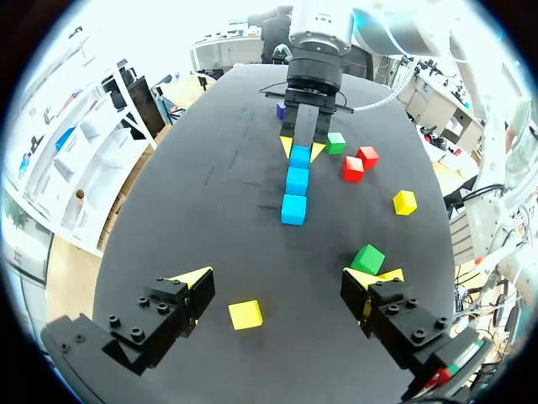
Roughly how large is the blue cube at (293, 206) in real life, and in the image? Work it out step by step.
Physical span ≈ 3.9 cm
Edge pixels: (291, 224), (295, 195)
Apparent span = √((295 − 291)² + (224 − 195)²) = 29 px
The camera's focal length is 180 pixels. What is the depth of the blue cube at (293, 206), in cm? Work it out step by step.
Distance = focal length × physical span ÷ apparent span = 180 × 3.9 ÷ 29 = 24.2 cm
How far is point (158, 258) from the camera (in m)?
0.22
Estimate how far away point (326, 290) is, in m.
0.20
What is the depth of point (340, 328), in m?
0.18
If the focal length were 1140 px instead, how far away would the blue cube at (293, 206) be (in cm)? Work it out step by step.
Distance = focal length × physical span ÷ apparent span = 1140 × 3.9 ÷ 29 = 153.3 cm
